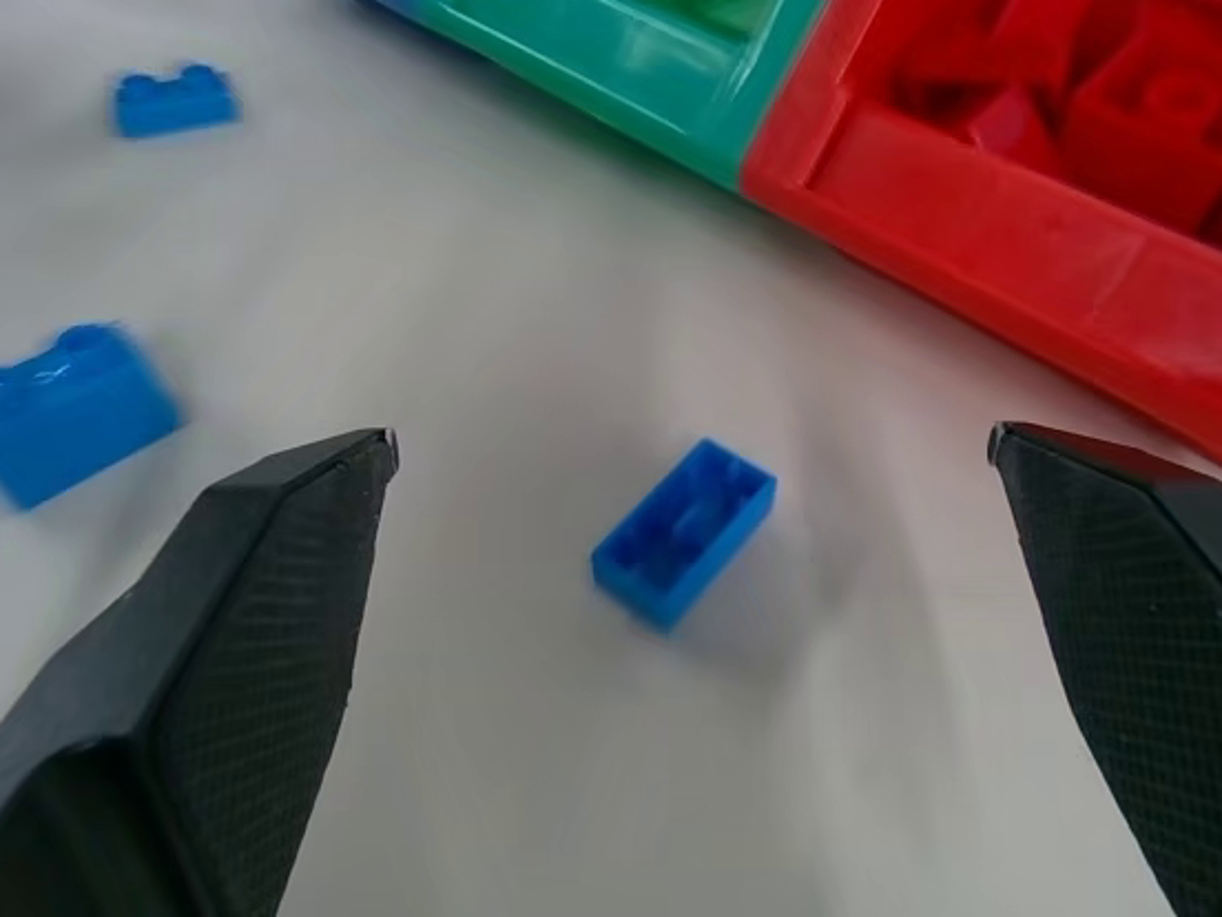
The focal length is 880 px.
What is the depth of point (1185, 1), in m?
0.207
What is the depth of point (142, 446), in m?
0.170
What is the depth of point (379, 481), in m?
0.099
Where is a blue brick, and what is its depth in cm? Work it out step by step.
Position in the image: (45, 419)
Edges: (31, 357), (94, 472)
Size in the image = √((94 - 31)² + (472 - 357)²) = 131 px
Physical size ≈ 2.3 cm
Depth = focal length × physical size / size in the image = 880 × 2.3 / 131 = 15.5 cm
